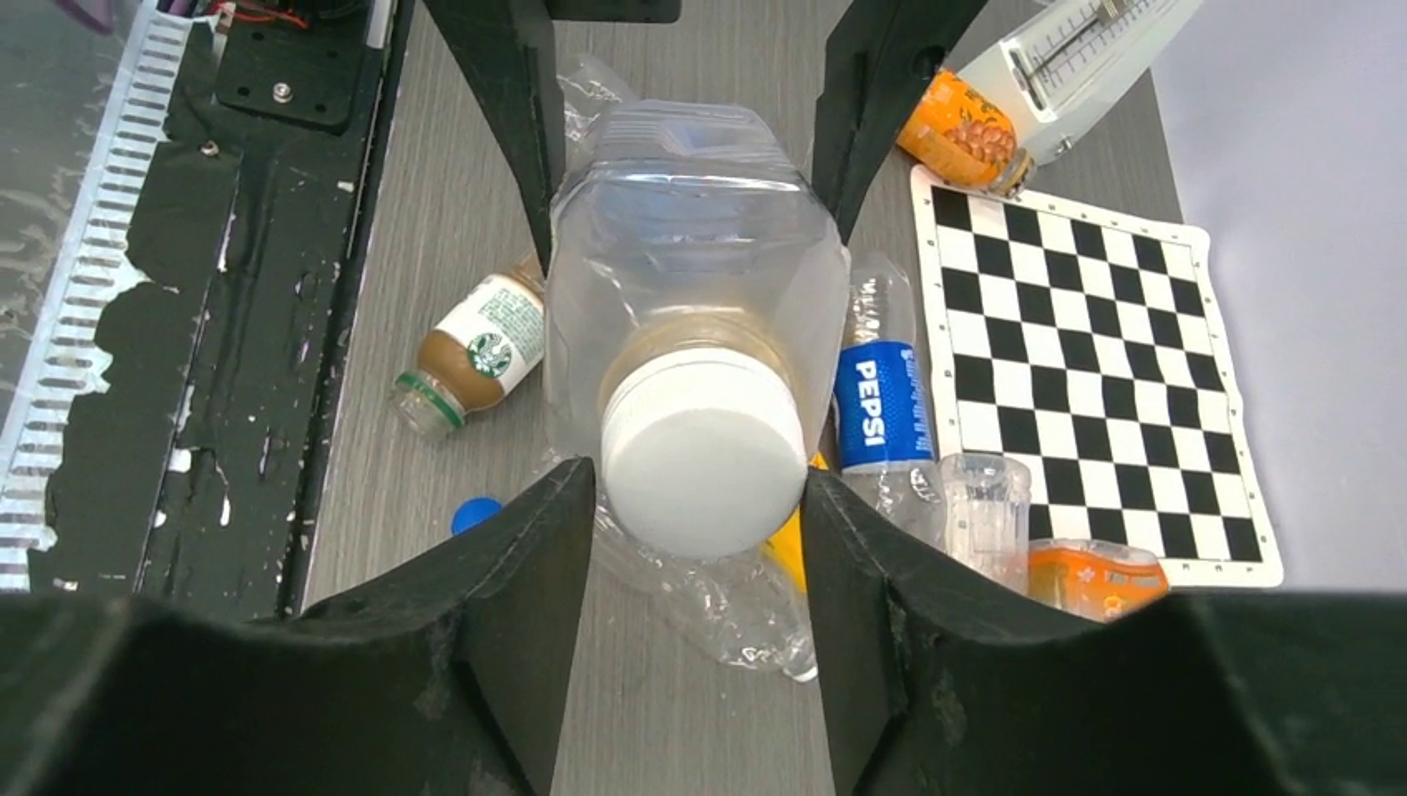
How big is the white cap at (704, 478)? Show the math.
True size ≈ 4.2 cm
Opposite edges: (704, 349), (704, 556)
Size in the image = 556 - 349 = 207 px
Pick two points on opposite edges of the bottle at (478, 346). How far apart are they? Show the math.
True size ≈ 5.0 cm
Opposite edges: (448, 315), (515, 384)
Size in the image = sqrt((515 - 448)^2 + (384 - 315)^2) = 96 px
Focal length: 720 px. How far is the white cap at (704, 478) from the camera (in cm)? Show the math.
Depth = focal length * true size / size in the image = 720 * 4.2 / 207 = 14.6 cm
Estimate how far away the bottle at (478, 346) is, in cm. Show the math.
Depth = focal length * true size / size in the image = 720 * 5.0 / 96 = 37.5 cm
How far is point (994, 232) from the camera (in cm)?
59.6
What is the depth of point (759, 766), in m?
0.409
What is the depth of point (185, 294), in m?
0.374
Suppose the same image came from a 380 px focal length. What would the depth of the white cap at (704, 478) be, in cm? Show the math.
Depth = focal length * true size / size in the image = 380 * 4.2 / 207 = 7.7 cm
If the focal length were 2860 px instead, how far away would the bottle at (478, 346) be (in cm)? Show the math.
Depth = focal length * true size / size in the image = 2860 * 5.0 / 96 = 149.0 cm
